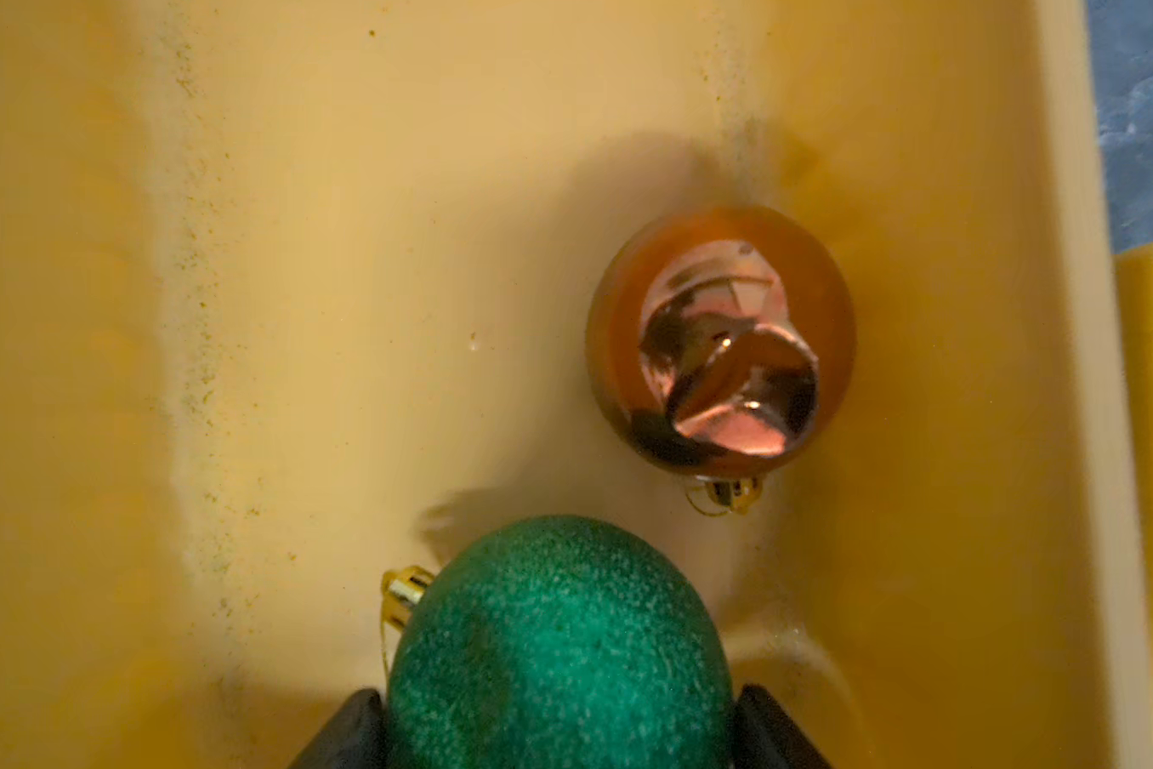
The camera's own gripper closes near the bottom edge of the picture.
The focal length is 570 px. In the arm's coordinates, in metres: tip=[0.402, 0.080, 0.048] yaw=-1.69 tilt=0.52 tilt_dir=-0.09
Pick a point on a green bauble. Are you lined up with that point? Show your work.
Green bauble: at (562, 670)
Going straight down, the gripper lands at: (594, 740)
Error right in the image ≈ -0.005 m
Error up in the image ≈ 0.018 m
Image right, in the arm's axes = (cos(yaw), sin(yaw)) = (cos(-1.69), sin(-1.69)) = (-0.119, -0.993)
Image up, in the arm's axes = (-sin(yaw), cos(yaw)) = (0.993, -0.119)
Move = error right × image right + error up × image up = -0.005 × (-0.119, -0.993) + 0.018 × (0.993, -0.119) = (0.018, 0.003) m
Goal = tip + move = (0.402, 0.080) + (0.018, 0.003) = (0.420, 0.083) m
Distance to move = √(0.018² + 0.003²) = 0.018 m
Lined up (within 0.02 m)? 0.018 < 0.02, so yes
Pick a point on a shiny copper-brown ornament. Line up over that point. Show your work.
Shiny copper-brown ornament: at (721, 316)
Going straight down, the gripper lands at: (594, 740)
Error right in the image ≈ 0.018 m
Error up in the image ≈ 0.065 m
Image right, in the arm's axes = (cos(yaw), sin(yaw)) = (cos(-1.69), sin(-1.69)) = (-0.119, -0.993)
Image up, in the arm's axes = (-sin(yaw), cos(yaw)) = (0.993, -0.119)
Move = error right × image right + error up × image up = 0.018 × (-0.119, -0.993) + 0.065 × (0.993, -0.119) = (0.062, -0.026) m
Goal = tip + move = (0.402, 0.080) + (0.062, -0.026) = (0.464, 0.054) m
Distance to move = √(0.062² + (-0.026)²) = 0.067 m
Lined up to begin with (within 0.02 m)? 0.067 ≥ 0.02, so no
